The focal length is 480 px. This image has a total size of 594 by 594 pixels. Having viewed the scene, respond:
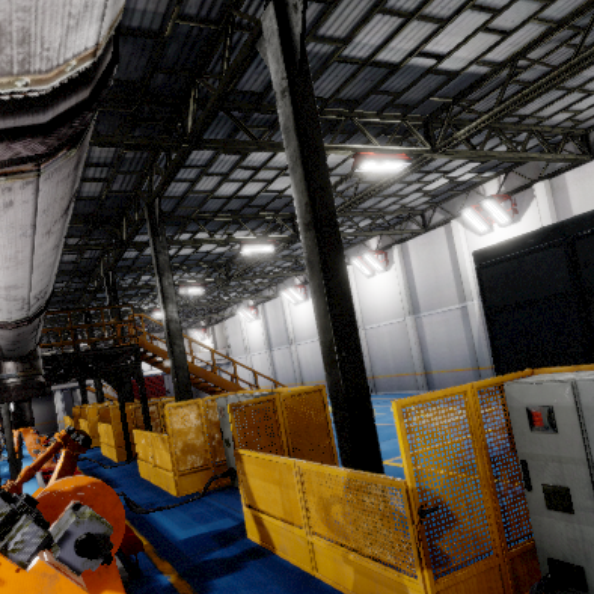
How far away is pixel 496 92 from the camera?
15099mm

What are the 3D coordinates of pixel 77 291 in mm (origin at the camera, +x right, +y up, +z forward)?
(-11232, 247, 23304)

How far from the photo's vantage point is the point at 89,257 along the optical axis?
71.0ft

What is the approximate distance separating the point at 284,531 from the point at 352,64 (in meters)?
9.99

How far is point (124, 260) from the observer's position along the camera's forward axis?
2311 centimetres

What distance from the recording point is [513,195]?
21974 millimetres

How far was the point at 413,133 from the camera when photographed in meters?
15.2

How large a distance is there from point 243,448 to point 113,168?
31.5 feet

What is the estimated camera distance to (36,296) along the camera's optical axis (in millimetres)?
2077

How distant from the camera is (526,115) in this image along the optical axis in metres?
17.2

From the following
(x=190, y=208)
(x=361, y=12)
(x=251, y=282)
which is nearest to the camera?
(x=361, y=12)

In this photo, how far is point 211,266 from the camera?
2770cm

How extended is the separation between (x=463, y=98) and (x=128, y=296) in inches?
959

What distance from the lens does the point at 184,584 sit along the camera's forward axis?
610cm

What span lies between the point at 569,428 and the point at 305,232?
4.09 m

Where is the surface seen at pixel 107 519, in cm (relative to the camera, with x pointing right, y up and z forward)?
(-79, -93, 183)

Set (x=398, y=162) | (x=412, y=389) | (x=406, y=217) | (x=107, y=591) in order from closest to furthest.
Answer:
(x=107, y=591)
(x=398, y=162)
(x=406, y=217)
(x=412, y=389)

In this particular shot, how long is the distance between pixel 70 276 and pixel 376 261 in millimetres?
16573

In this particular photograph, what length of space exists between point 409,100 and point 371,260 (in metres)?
14.2

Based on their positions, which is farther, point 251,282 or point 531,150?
point 251,282

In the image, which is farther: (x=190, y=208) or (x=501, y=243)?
(x=190, y=208)

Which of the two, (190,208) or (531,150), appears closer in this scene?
(190,208)

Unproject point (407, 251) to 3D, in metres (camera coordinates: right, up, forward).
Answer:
(5.54, 2.23, 26.91)
